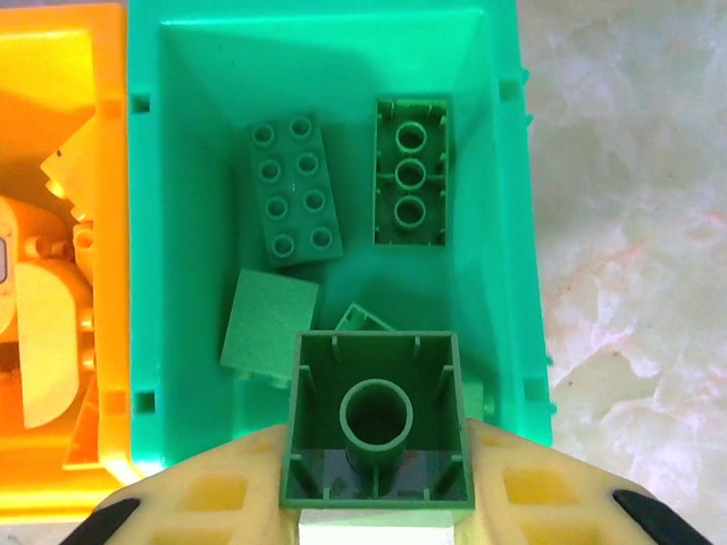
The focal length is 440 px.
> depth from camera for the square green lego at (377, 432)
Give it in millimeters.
96 millimeters
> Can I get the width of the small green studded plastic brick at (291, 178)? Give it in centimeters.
3 centimeters
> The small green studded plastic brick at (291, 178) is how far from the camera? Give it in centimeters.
19 centimeters
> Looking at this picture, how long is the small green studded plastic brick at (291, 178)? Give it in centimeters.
6 centimeters
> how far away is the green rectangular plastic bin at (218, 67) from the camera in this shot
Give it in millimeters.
159 millimeters
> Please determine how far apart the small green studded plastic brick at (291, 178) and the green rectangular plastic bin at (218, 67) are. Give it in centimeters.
5 centimeters
